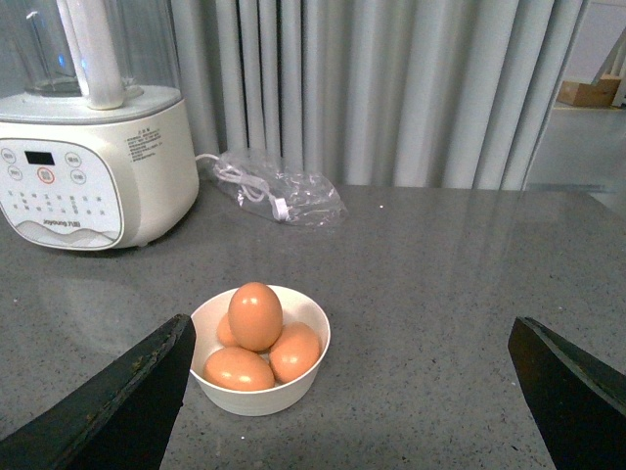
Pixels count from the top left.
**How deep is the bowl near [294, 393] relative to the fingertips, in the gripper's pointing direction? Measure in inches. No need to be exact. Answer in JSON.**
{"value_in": 5}

